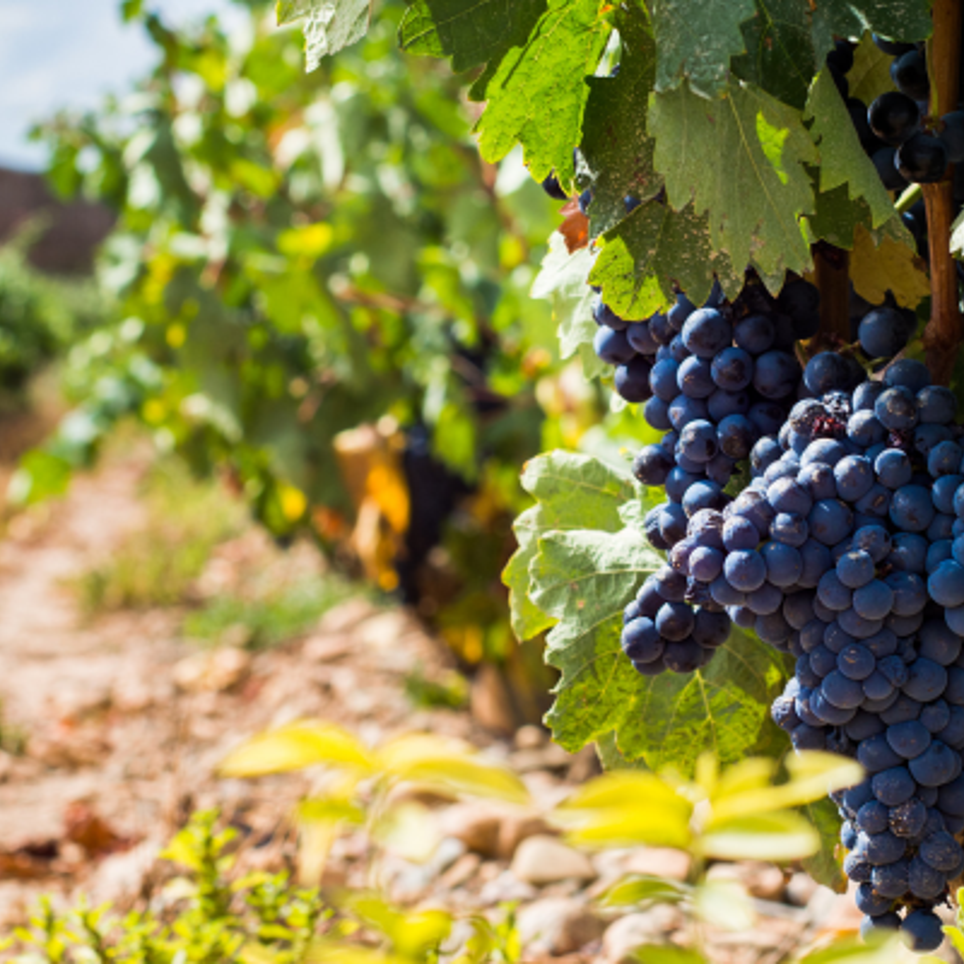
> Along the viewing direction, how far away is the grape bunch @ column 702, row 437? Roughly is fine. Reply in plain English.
Seen from the camera, the grape bunch @ column 702, row 437 lies at a depth of 609mm.
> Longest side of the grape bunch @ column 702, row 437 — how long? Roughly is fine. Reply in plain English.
In the real world, the longest dimension of the grape bunch @ column 702, row 437 is about 152mm.
